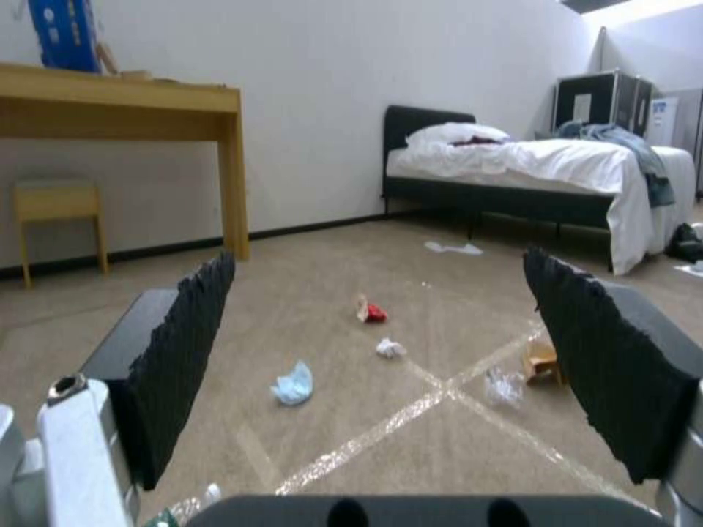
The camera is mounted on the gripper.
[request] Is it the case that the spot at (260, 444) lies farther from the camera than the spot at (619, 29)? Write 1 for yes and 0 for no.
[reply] 0
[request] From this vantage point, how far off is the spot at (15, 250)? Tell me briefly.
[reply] Maybe 6.3ft.
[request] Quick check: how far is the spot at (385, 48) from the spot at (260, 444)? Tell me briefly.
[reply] I get 10.1ft.
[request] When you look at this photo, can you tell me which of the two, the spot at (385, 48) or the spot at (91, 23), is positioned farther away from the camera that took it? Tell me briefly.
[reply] The spot at (385, 48) lies farther out.
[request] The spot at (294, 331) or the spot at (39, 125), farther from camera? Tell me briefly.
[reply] The spot at (39, 125), I'd say.
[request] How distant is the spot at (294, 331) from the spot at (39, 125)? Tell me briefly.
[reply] Roughly 5.5ft.
